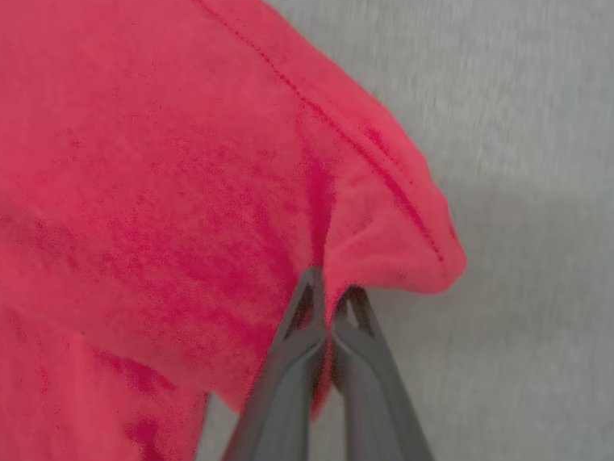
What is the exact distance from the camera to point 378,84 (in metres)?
0.154

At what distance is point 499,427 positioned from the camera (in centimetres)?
15.5

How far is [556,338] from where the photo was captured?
0.519 ft

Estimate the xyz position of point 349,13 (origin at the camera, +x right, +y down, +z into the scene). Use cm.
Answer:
(1.7, -8.8, 15.5)

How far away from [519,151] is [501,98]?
0.076 feet

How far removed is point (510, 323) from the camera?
15.6 centimetres

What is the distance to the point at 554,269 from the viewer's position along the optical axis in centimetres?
15.9

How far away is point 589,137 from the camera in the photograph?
16.4cm

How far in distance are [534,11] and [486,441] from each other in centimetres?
18.0

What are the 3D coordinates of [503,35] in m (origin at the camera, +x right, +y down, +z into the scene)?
(0.084, -0.083, 0.161)

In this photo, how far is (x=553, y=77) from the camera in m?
0.163

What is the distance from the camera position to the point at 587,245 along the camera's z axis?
161 mm

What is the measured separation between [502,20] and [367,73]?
0.067m

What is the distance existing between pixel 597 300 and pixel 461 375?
6.7cm

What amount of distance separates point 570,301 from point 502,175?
0.191 feet

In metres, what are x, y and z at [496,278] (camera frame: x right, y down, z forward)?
(0.075, 0.019, 0.156)

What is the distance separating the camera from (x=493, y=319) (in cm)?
15.5
